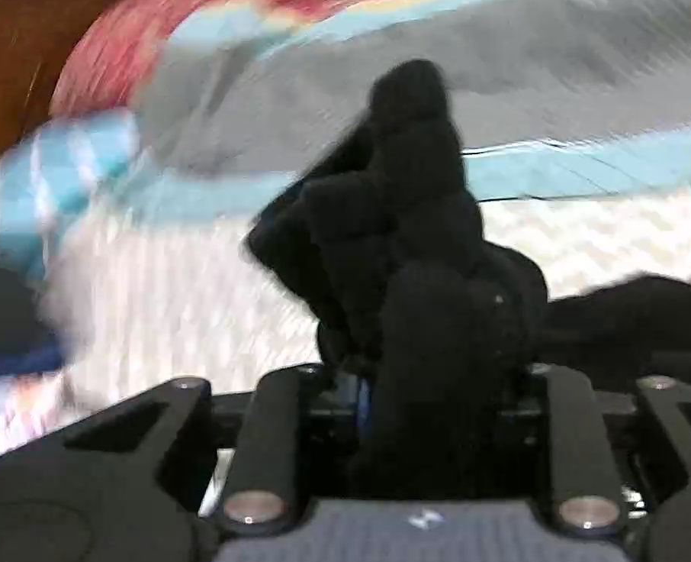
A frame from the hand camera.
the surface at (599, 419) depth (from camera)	3.0 inches
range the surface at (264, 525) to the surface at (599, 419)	1.9 inches
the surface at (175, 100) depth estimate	28.3 inches
